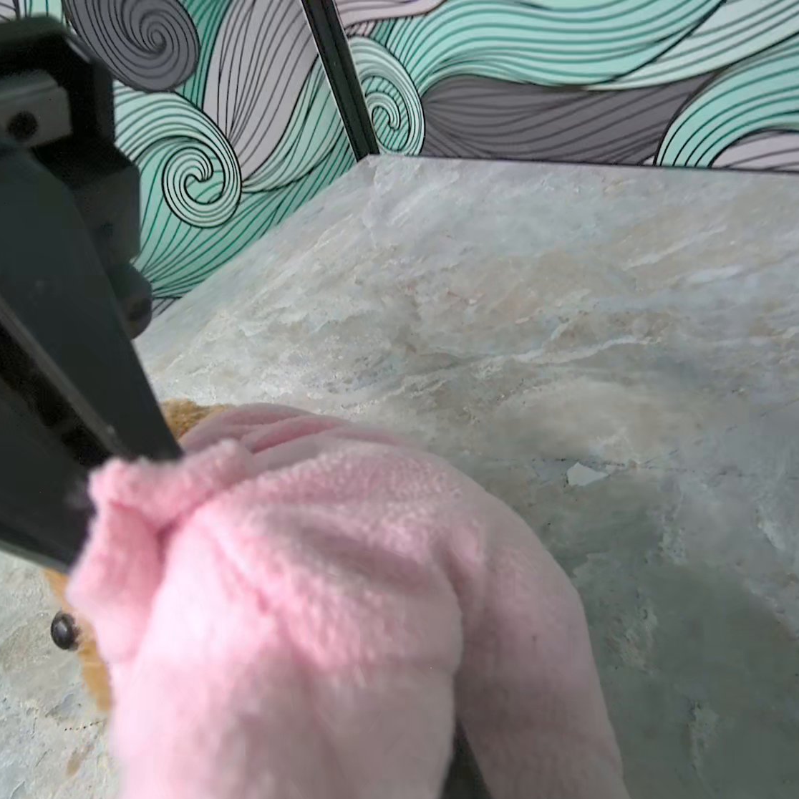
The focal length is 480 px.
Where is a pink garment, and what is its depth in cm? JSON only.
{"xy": [299, 741], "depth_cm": 5.4}
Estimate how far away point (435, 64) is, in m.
0.60
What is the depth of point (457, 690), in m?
0.09
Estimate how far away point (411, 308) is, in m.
0.44
